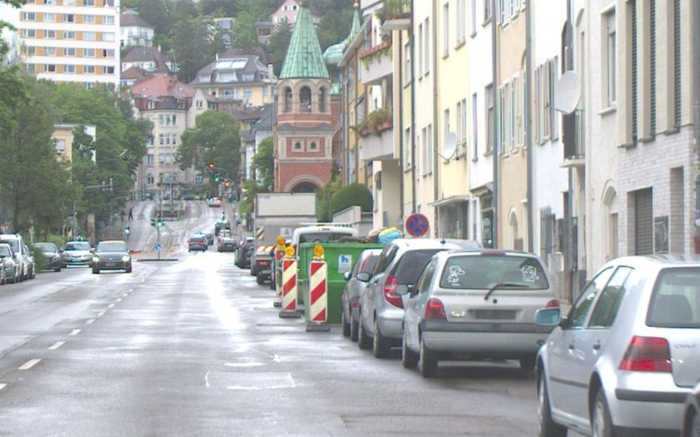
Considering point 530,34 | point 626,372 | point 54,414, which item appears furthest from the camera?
point 530,34

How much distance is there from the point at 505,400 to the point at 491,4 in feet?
158

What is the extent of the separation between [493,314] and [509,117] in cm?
3830

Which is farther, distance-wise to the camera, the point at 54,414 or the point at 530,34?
the point at 530,34

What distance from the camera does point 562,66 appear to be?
184 feet

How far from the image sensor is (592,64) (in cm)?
4855

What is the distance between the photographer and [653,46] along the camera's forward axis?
1663 inches

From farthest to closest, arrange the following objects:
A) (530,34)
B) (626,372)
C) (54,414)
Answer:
(530,34) → (54,414) → (626,372)

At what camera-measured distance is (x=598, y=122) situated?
5000 centimetres

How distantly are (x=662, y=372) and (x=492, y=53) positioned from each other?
54.6 metres

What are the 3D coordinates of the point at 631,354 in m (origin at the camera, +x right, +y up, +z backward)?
(1.75, -0.84, -16.08)

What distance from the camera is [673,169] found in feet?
131

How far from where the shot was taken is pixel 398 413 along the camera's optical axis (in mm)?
21834

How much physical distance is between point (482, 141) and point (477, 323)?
43.9 meters

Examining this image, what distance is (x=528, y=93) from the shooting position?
204 ft

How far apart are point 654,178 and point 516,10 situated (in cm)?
2351

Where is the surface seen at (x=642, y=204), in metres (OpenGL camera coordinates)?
(5.12, 0.24, -45.41)

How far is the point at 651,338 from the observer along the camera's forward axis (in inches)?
619

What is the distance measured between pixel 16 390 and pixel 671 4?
62.6 ft

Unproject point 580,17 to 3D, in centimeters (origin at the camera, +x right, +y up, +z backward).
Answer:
(475, 412, -5342)

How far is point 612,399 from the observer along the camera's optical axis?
53.4ft

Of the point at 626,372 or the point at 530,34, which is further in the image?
the point at 530,34
